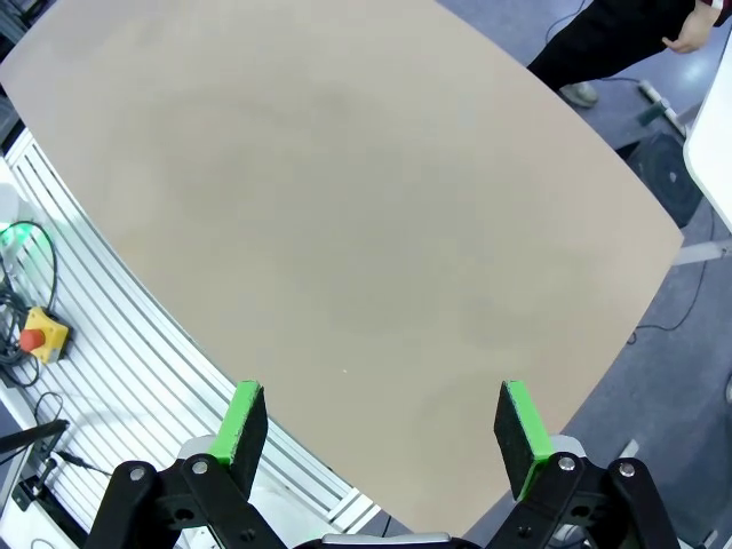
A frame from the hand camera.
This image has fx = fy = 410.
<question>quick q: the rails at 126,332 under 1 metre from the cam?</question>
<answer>Yep</answer>
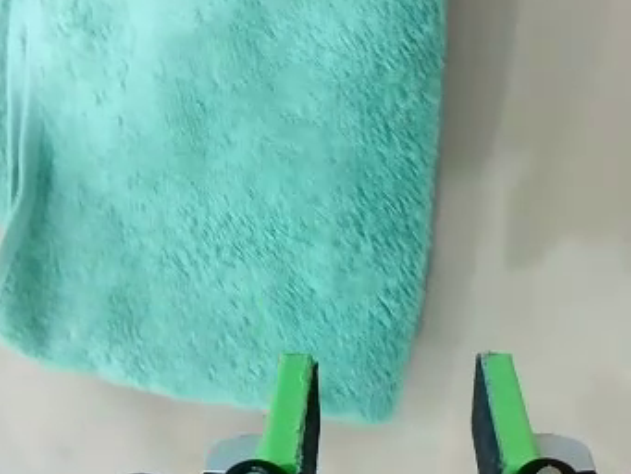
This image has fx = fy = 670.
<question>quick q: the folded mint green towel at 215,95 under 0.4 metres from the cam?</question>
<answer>Yep</answer>
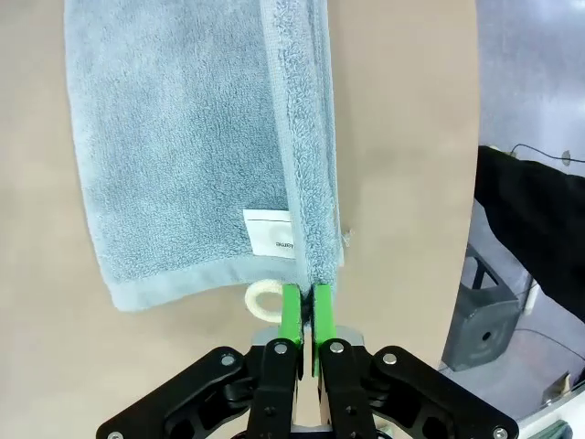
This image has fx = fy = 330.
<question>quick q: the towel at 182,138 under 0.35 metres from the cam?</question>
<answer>Yep</answer>
